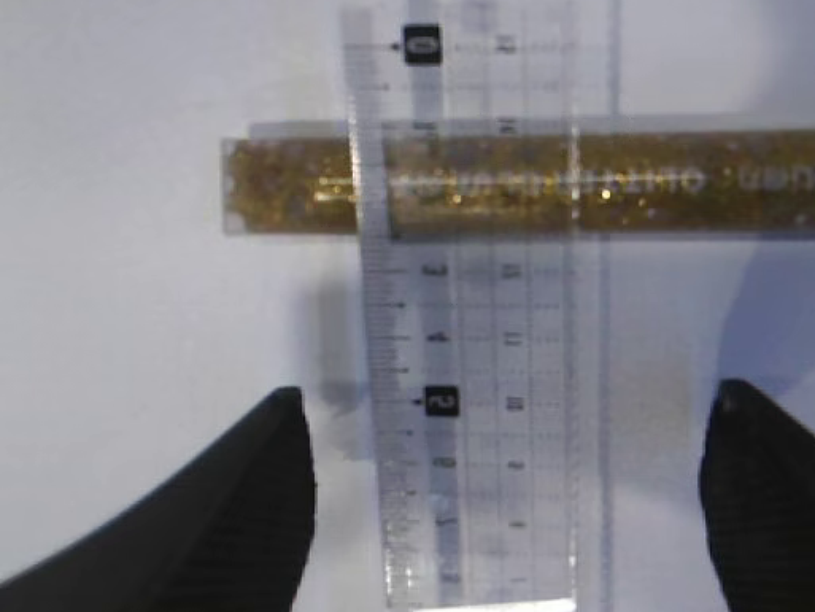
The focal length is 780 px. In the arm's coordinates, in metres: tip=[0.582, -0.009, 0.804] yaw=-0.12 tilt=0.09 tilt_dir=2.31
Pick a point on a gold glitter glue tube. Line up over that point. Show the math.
Gold glitter glue tube: at (636, 180)
Where the gripper would land: (503, 405)
Error right in the image: about 0.019 m
Error up in the image: about 0.037 m
Image right, in the arm's axes = (cos(yaw), sin(yaw)) = (cos(-0.12), sin(-0.12)) = (0.993, -0.120)
Image up, in the arm's axes = (-sin(yaw), cos(yaw)) = (0.120, 0.993)
Move = error right * image right + error up * image up = 0.019 * (0.993, -0.120) + 0.037 * (0.120, 0.993) = (0.023, 0.034) m
New position = tip + move = (0.582, -0.009) + (0.023, 0.034) = (0.605, 0.025) m
Length of the move = sqrt(0.023^2 + 0.034^2) = 0.041 m
Lined up before the move (within 0.02 m)? 0.041 >= 0.02, so no
